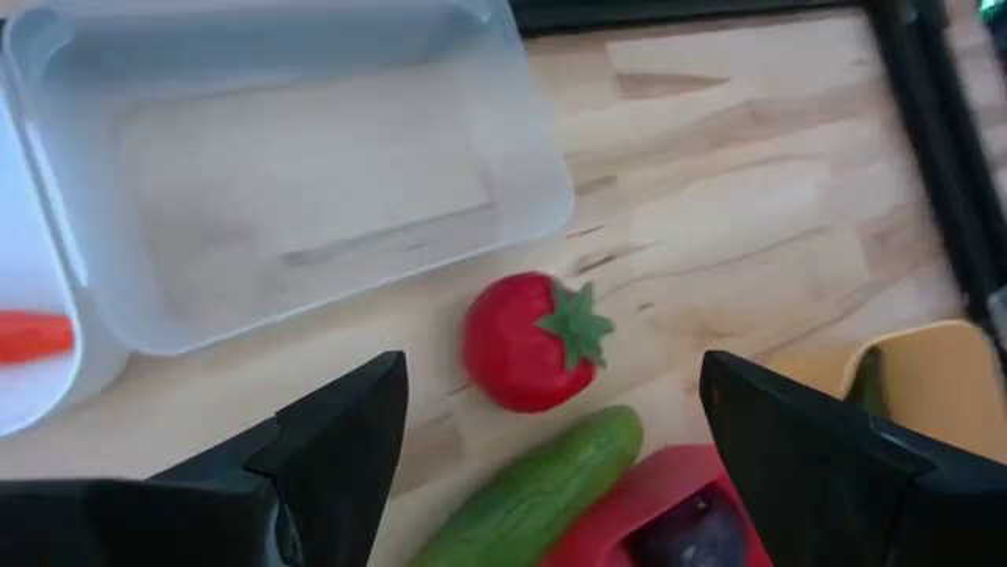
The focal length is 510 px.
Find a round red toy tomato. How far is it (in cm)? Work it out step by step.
Position in the image: (532, 331)
Endpoints: (465, 328), (603, 358)
Span in pixels = sqrt((603 - 465)^2 + (358 - 328)^2) = 141 px
Actual span: about 6.6 cm
Depth = focal length * actual span / span in pixels = 510 * 6.6 / 141 = 23.9 cm
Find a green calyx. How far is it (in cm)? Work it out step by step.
Position in the image: (575, 323)
Endpoints: (575, 293), (575, 367)
Span in pixels = 367 - 293 = 74 px
Actual span: about 3.5 cm
Depth = focal length * actual span / span in pixels = 510 * 3.5 / 74 = 24.1 cm
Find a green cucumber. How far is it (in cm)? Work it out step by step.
Position in the image: (501, 533)
Endpoints: (504, 470), (564, 530)
Span in pixels = sqrt((564 - 504)^2 + (530 - 470)^2) = 85 px
Actual span: about 4.0 cm
Depth = focal length * actual span / span in pixels = 510 * 4.0 / 85 = 24.0 cm
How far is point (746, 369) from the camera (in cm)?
9.4
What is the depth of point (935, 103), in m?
0.455
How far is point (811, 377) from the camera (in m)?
0.302
